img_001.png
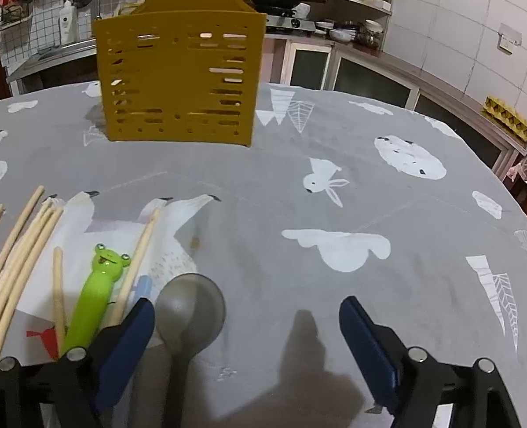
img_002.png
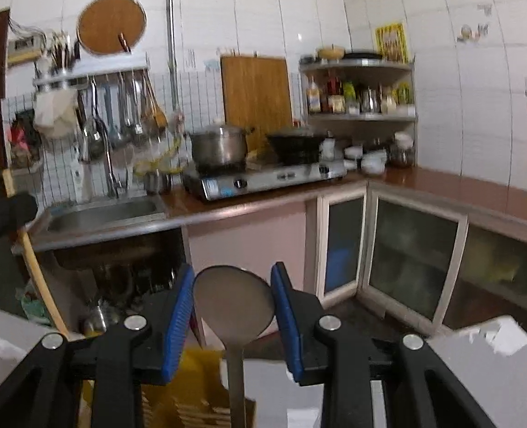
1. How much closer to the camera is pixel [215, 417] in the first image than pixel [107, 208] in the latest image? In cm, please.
96.8 centimeters.
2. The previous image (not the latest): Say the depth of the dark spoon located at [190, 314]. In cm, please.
About 12.2 centimeters.
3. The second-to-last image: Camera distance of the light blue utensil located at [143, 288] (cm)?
About 13.7 centimeters.
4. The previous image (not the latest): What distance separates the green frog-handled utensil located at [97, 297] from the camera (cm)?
About 11.7 centimeters.
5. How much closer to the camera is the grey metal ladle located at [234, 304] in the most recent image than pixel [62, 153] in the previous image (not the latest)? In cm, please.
10.7 centimeters.
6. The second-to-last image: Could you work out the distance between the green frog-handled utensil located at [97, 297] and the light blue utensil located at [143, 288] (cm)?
About 2.7 centimeters.
